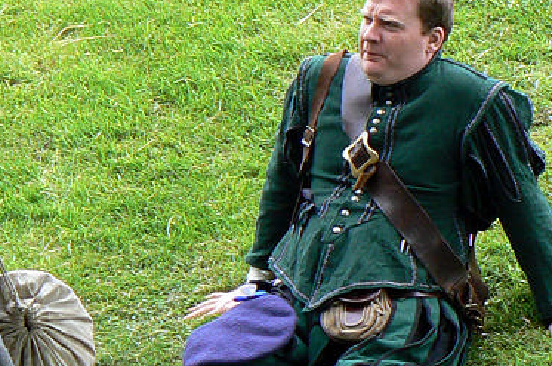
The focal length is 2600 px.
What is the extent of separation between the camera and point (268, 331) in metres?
8.96

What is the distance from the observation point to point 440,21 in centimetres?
926

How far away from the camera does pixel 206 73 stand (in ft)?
45.2

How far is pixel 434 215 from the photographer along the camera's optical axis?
30.6 feet

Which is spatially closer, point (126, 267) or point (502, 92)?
point (502, 92)

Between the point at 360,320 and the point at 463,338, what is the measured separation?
2.21ft

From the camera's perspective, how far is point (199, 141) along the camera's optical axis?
42.6ft

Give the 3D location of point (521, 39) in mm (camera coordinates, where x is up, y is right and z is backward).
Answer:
(737, 1261, -13338)

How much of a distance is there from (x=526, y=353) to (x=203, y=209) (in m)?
2.67

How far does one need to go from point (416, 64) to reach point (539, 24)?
4342 millimetres

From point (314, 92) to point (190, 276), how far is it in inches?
74.2

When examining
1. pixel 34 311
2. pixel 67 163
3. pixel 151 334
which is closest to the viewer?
pixel 34 311

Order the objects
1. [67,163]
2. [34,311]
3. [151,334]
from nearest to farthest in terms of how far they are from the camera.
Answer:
1. [34,311]
2. [151,334]
3. [67,163]

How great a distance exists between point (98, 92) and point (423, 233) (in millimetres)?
4861

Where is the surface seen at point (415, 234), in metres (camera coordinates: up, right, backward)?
(-0.18, 0.49, -9.19)

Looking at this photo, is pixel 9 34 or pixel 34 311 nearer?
pixel 34 311

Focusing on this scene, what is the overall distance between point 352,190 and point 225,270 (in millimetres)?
2055

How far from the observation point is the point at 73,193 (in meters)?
12.5

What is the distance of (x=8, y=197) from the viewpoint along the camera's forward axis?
41.3ft

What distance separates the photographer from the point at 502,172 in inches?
364

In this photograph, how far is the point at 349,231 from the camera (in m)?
9.22

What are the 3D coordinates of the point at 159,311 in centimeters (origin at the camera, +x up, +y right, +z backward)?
(-55, -50, -1114)

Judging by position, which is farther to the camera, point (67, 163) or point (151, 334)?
point (67, 163)
